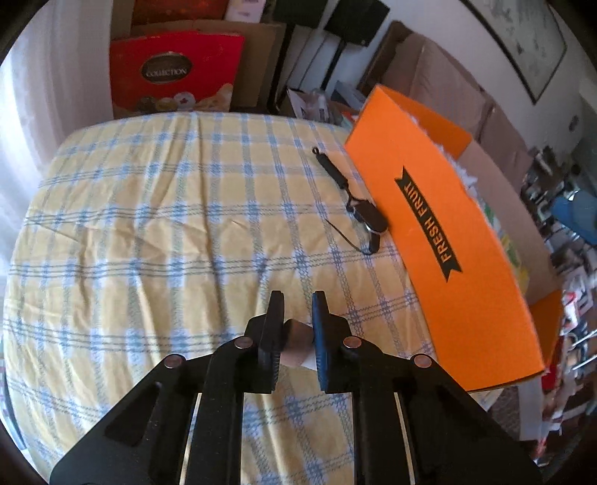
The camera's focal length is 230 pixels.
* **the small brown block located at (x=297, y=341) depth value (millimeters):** 100
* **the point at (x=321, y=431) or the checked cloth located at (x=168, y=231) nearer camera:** point at (x=321, y=431)
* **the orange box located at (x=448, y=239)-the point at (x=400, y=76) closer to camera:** orange box located at (x=448, y=239)
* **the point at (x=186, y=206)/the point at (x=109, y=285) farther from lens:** point at (x=186, y=206)
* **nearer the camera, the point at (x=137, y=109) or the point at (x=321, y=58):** point at (x=137, y=109)
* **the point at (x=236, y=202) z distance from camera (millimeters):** 164
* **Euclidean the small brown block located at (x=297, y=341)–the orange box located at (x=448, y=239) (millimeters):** 121
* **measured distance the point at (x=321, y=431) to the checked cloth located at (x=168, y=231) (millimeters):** 156
